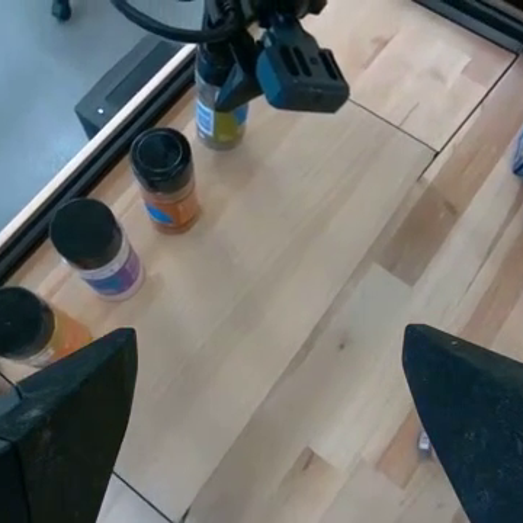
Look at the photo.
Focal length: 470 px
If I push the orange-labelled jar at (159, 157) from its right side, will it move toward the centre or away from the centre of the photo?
Away from the centre
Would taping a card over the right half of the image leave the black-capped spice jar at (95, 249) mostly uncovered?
Yes
